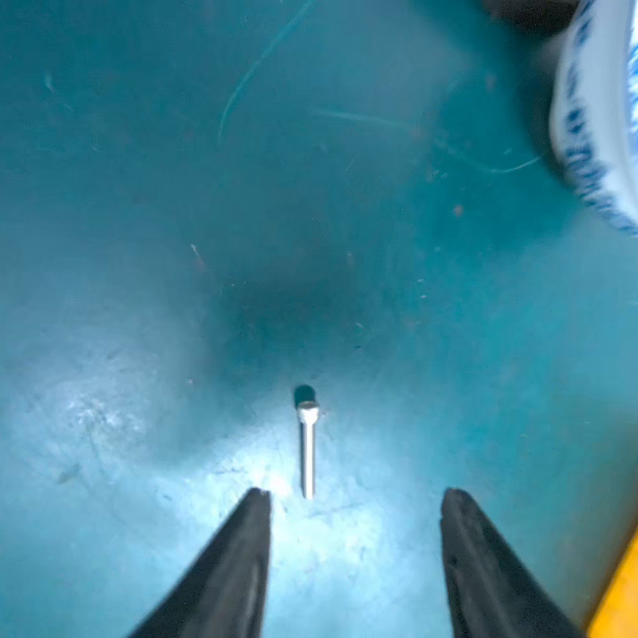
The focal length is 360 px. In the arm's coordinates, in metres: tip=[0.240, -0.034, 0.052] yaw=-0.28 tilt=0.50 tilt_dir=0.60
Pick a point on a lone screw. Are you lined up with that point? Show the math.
Lone screw: at (308, 450)
Spot straight below the gripper: (321, 440)
Gap right in the picture: about -0.005 m
Gap up in the picture: about -0.002 m
Picture right, in the arm's axes = (cos(yaw), sin(yaw)) = (cos(-0.28), sin(-0.28)) = (0.961, -0.276)
Picture up, in the arm's axes = (-sin(yaw), cos(yaw)) = (0.276, 0.961)
Move = gap right * picture right + gap up * picture up = -0.005 * (0.961, -0.276) + (-0.002) * (0.276, 0.961) = (-0.005, -0.001) m
Target = tip + move = (0.240, -0.034) + (-0.005, -0.001) = (0.235, -0.035) m
Distance to move = sqrt((-0.005)^2 + (-0.001)^2) = 0.005 m
Lined up (within 0.02 m)? 0.005 < 0.02, so yes
